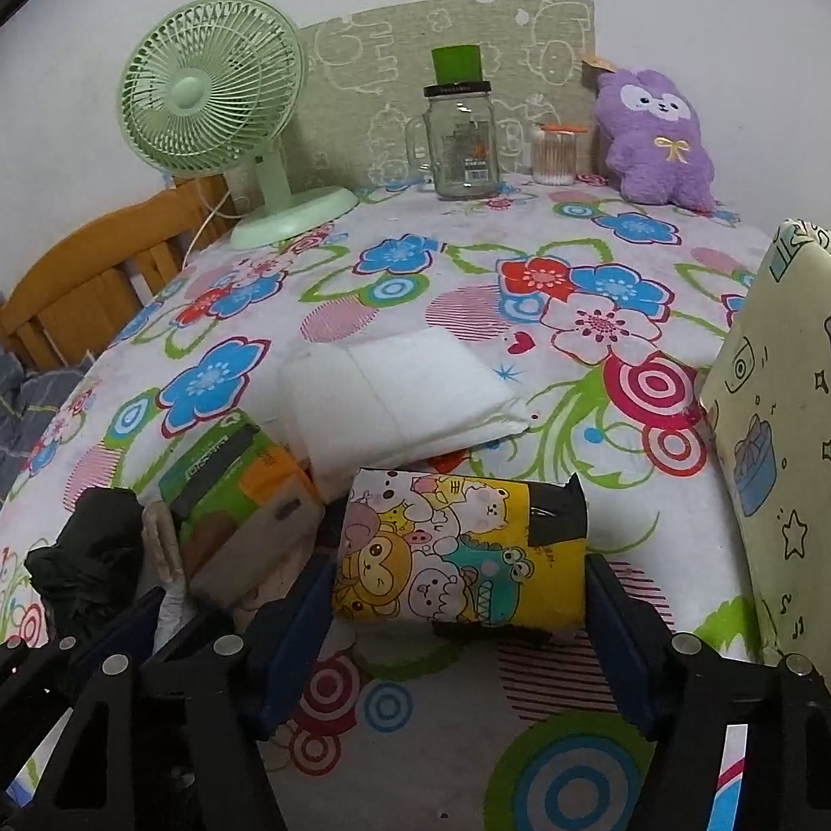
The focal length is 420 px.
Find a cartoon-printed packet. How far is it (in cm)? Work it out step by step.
Position in the image: (432, 547)
Endpoints: (340, 546), (584, 554)
Apparent size = sqrt((584 - 340)^2 + (554 - 546)^2) = 244 px
True size: about 6.9 cm
Depth = focal length * true size / apparent size = 420 * 6.9 / 244 = 11.9 cm
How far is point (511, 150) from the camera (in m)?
0.456
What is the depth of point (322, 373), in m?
0.163
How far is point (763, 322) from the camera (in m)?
0.100
